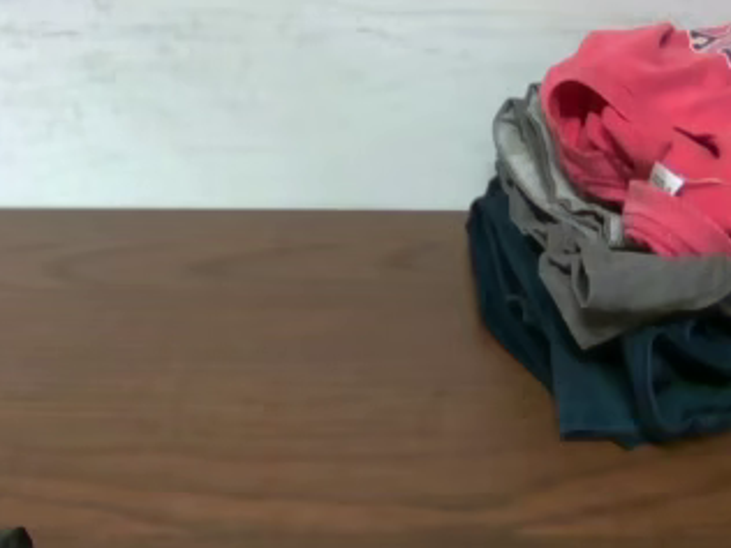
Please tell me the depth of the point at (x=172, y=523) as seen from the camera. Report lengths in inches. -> 12.8 in
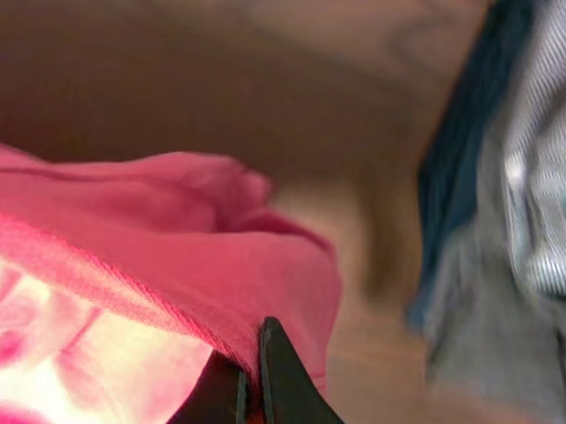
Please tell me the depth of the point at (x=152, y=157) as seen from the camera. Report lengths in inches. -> 11.7 in
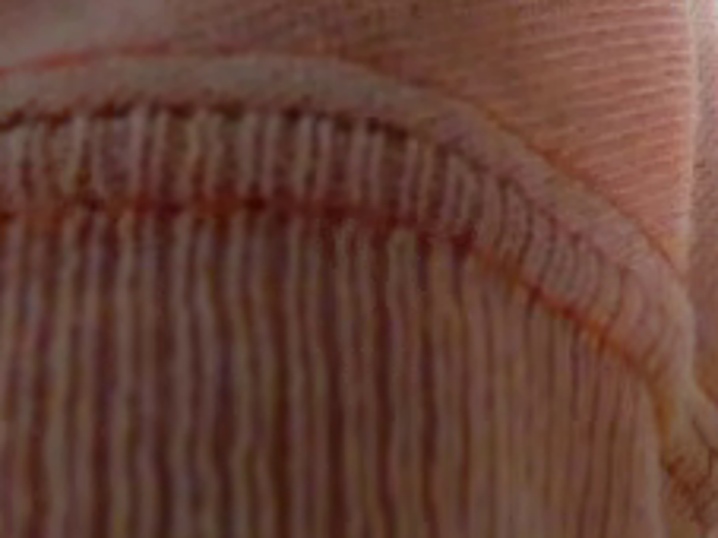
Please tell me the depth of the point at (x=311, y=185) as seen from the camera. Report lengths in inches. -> 2.8 in
